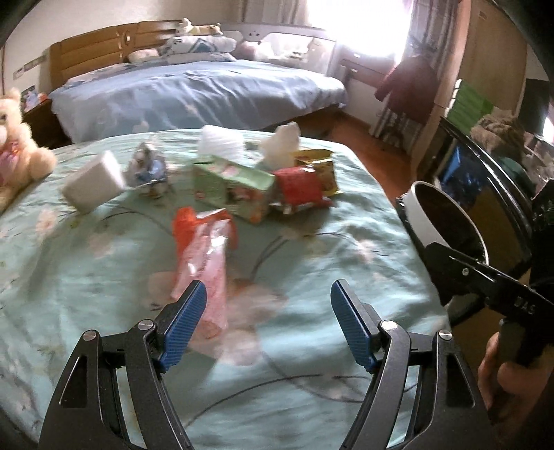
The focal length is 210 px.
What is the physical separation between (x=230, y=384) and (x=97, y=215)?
0.754ft

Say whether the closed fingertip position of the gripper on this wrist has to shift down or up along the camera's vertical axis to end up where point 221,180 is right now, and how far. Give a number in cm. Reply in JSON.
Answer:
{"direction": "up", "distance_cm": 8.1}

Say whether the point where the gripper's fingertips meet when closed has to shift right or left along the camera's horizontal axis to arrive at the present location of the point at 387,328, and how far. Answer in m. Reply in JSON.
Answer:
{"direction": "right", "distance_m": 0.048}

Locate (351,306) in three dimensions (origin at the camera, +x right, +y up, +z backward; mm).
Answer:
(39, -36, -88)

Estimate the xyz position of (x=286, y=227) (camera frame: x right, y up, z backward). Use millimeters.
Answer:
(21, 0, -230)

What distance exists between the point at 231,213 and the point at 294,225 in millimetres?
69

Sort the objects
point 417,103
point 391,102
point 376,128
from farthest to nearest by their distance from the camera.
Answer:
1. point 376,128
2. point 391,102
3. point 417,103

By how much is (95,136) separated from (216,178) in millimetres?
421

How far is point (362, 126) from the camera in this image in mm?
2208

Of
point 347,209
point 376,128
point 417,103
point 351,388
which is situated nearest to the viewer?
point 351,388

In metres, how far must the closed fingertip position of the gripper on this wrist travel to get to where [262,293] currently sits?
0.049

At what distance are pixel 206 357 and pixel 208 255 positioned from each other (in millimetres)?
76

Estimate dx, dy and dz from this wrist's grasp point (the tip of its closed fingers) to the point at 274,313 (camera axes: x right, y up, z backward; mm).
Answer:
(7, -35, -32)

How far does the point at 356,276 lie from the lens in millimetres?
199

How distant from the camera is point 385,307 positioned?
17.4 cm

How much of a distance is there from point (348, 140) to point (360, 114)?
790mm

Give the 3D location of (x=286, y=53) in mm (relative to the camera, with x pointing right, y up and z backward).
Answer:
(190, 1637, -1514)

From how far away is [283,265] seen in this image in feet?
0.646

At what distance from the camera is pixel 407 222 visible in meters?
0.265

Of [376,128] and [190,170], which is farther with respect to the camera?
[376,128]

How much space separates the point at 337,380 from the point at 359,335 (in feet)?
0.303

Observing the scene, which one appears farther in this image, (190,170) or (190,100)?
(190,100)

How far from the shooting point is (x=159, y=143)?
1.050 ft

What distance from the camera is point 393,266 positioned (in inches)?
8.45

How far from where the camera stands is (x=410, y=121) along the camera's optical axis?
1.728 metres

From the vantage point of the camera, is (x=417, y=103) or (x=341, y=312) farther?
(x=417, y=103)

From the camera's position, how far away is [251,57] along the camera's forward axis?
1.684m
